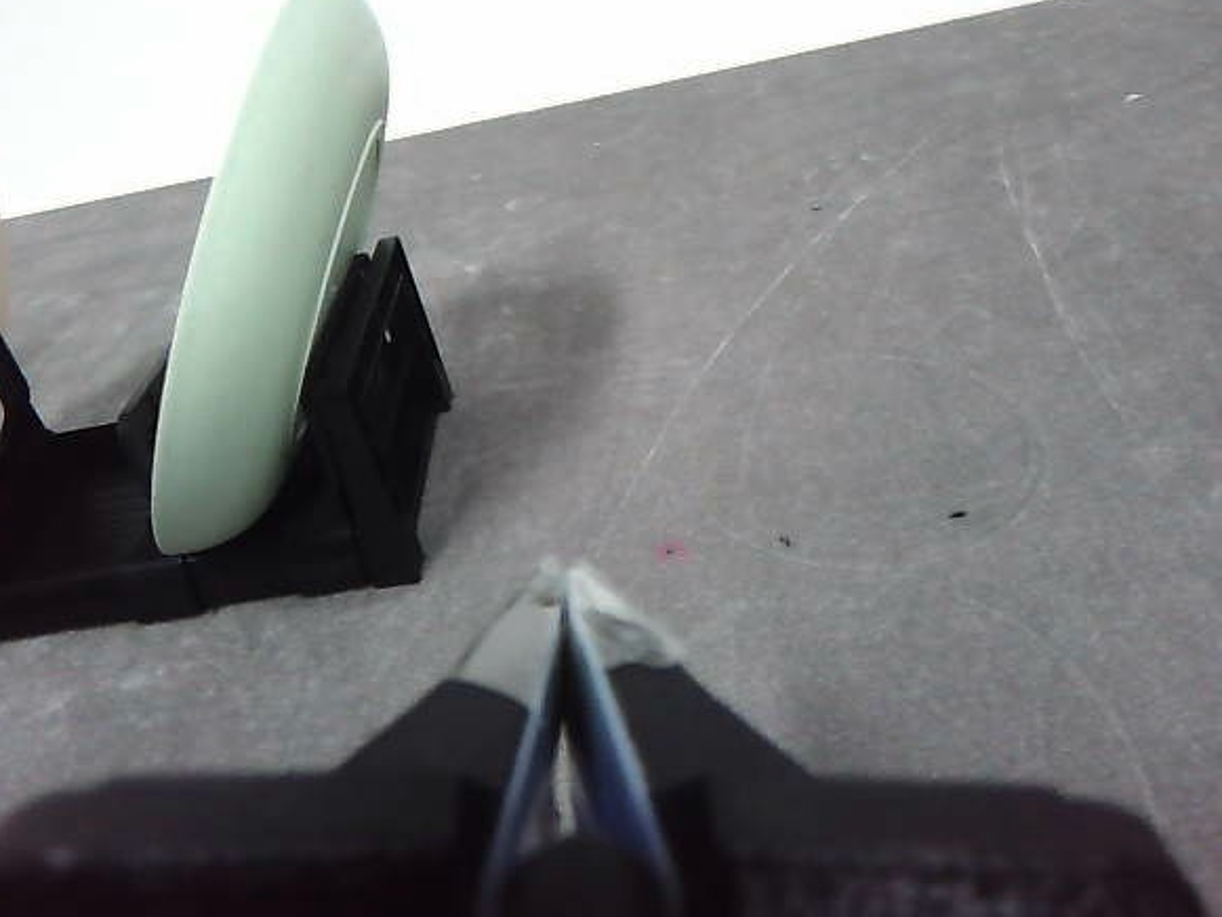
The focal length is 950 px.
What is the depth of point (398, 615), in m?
0.309
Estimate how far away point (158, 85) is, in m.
0.749
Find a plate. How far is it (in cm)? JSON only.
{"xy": [289, 200], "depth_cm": 23.8}
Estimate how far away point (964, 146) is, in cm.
51.4
